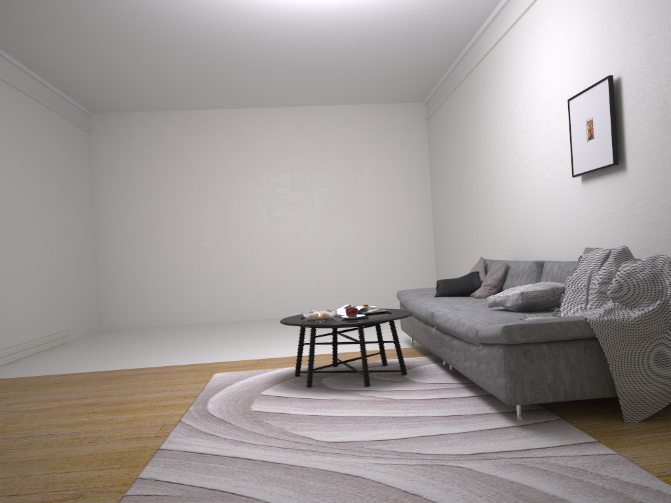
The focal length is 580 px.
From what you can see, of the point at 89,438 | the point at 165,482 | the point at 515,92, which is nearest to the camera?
the point at 165,482

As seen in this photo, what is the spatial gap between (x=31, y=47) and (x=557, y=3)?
16.8ft

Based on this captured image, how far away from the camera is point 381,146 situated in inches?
355

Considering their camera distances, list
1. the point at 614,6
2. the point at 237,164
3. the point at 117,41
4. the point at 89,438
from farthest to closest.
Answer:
the point at 237,164 > the point at 117,41 > the point at 614,6 > the point at 89,438

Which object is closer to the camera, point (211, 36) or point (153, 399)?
point (153, 399)

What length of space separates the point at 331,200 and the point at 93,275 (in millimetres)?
3626

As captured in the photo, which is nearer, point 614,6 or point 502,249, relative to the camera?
point 614,6

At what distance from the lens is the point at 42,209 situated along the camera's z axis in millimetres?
6839

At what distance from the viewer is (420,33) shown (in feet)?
20.4

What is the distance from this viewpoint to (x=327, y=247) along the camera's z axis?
29.3ft

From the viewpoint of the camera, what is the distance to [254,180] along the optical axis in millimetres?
8824

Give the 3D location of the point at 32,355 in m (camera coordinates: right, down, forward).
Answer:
(-3.57, 1.13, 6.35)

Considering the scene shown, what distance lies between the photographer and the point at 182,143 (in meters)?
8.72

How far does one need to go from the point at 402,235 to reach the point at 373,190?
833 mm

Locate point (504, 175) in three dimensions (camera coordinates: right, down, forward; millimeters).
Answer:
(1469, -767, 5835)

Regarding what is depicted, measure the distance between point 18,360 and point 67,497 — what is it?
4483 mm

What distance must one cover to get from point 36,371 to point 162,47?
11.4 ft

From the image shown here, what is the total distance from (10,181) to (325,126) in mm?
4408

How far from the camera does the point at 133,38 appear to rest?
5.90 metres

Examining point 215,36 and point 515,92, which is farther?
point 215,36

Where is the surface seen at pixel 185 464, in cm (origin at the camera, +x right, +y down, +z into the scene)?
(-74, 92, 250)

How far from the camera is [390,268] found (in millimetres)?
9014

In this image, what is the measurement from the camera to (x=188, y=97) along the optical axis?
8092mm
